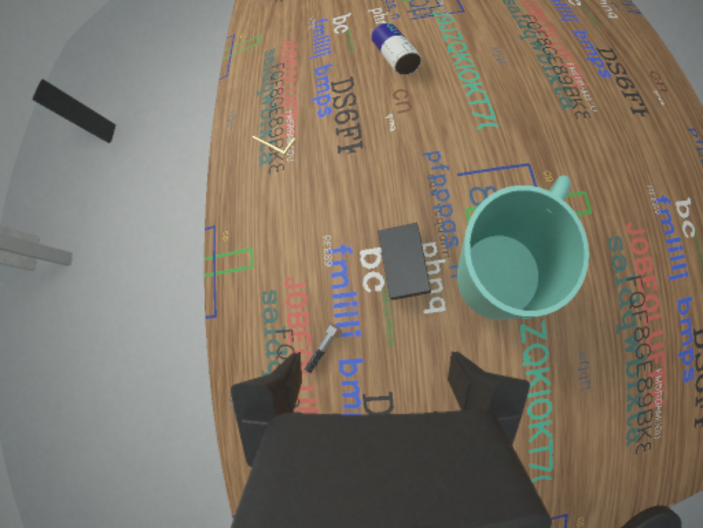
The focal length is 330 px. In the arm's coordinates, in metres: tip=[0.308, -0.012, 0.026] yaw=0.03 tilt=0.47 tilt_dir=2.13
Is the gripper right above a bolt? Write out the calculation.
Bolt: pixel (323, 347)
Going straight down, the gripper lands at: (402, 351)
Offset right in the image ≈ -0.067 m
Offset up in the image ≈ 0.004 m
Image right, in the arm's axes = (cos(yaw), sin(yaw)) = (cos(0.03), sin(0.03)) = (1.000, 0.030)
Image up, in the arm's axes = (-sin(yaw), cos(yaw)) = (-0.030, 1.000)
Move = offset right × image right + offset up × image up = -0.067 × (1.000, 0.030) + 0.004 × (-0.030, 1.000) = (-0.067, 0.002) m
Target = tip + move = (0.308, -0.012) + (-0.067, 0.002) = (0.241, -0.010) m
Distance to move = √((-0.067)² + 0.002²) = 0.067 m
Lined up (within 0.02 m)? 0.067 ≥ 0.02, so no
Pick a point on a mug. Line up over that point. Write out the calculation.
Mug: pixel (522, 253)
Going straight down, the gripper lands at: (402, 351)
Offset right in the image ≈ 0.104 m
Offset up in the image ≈ 0.078 m
Image right, in the arm's axes = (cos(yaw), sin(yaw)) = (cos(0.03), sin(0.03)) = (1.000, 0.030)
Image up, in the arm's axes = (-sin(yaw), cos(yaw)) = (-0.030, 1.000)
Move = offset right × image right + offset up × image up = 0.104 × (1.000, 0.030) + 0.078 × (-0.030, 1.000) = (0.102, 0.081) m
Target = tip + move = (0.308, -0.012) + (0.102, 0.081) = (0.410, 0.069) m
Distance to move = √(0.102² + 0.081²) = 0.130 m
Already lined up (within 0.02 m)? 0.130 ≥ 0.02, so no
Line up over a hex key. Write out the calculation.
Hex key: pixel (276, 147)
Going straight down, the gripper lands at: (402, 351)
Offset right in the image ≈ -0.128 m
Offset up in the image ≈ 0.208 m
Image right, in the arm's axes = (cos(yaw), sin(yaw)) = (cos(0.03), sin(0.03)) = (1.000, 0.030)
Image up, in the arm's axes = (-sin(yaw), cos(yaw)) = (-0.030, 1.000)
Move = offset right × image right + offset up × image up = -0.128 × (1.000, 0.030) + 0.208 × (-0.030, 1.000) = (-0.134, 0.204) m
Target = tip + move = (0.308, -0.012) + (-0.134, 0.204) = (0.174, 0.192) m
Distance to move = √((-0.134)² + 0.204²) = 0.244 m
Already lined up (within 0.02 m)? 0.244 ≥ 0.02, so no
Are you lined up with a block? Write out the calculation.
Block: pixel (404, 261)
Going straight down, the gripper lands at: (402, 351)
Offset right in the image ≈ 0.004 m
Offset up in the image ≈ 0.073 m
Image right, in the arm's axes = (cos(yaw), sin(yaw)) = (cos(0.03), sin(0.03)) = (1.000, 0.030)
Image up, in the arm's axes = (-sin(yaw), cos(yaw)) = (-0.030, 1.000)
Move = offset right × image right + offset up × image up = 0.004 × (1.000, 0.030) + 0.073 × (-0.030, 1.000) = (0.002, 0.073) m
Target = tip + move = (0.308, -0.012) + (0.002, 0.073) = (0.310, 0.061) m
Distance to move = √(0.002² + 0.073²) = 0.073 m
Lined up (within 0.02 m)? 0.073 ≥ 0.02, so no
